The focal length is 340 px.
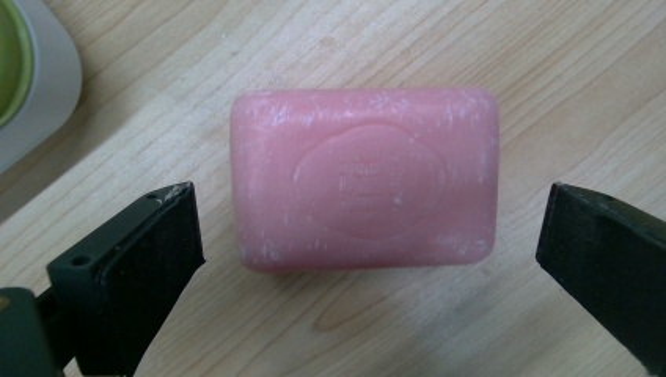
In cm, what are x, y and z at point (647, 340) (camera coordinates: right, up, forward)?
(5.6, -2.7, 6.1)

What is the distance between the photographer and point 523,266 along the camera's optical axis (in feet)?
0.419

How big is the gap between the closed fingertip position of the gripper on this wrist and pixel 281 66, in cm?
5.2

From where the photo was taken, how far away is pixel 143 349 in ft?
0.215

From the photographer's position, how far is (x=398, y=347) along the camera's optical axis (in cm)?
13.0

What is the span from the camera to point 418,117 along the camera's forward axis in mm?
92

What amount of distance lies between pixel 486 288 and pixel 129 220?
12.0cm

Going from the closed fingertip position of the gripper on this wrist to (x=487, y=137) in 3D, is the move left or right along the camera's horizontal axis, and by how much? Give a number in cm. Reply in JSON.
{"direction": "right", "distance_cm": 3.3}

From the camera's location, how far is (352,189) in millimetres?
93

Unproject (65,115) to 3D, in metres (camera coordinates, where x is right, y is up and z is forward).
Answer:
(-0.083, 0.023, 0.104)

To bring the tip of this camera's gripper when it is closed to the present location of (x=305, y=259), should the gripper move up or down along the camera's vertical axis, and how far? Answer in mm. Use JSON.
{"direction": "down", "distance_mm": 18}

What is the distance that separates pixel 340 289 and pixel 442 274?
0.039 metres

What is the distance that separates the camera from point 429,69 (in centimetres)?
11.9

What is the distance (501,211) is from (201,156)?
110 millimetres

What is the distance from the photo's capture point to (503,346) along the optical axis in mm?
131

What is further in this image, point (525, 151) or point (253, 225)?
point (525, 151)

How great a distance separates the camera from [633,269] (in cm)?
6.2

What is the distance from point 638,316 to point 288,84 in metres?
0.109

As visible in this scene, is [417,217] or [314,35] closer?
[417,217]

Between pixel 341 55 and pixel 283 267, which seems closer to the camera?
pixel 283 267

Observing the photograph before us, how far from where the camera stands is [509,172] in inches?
4.88

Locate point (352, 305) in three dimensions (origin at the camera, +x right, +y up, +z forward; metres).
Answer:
(0.007, -0.044, 0.127)

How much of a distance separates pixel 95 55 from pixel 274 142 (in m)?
0.078

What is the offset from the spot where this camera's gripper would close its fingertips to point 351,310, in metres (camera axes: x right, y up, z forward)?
(-0.003, -0.043, 0.016)
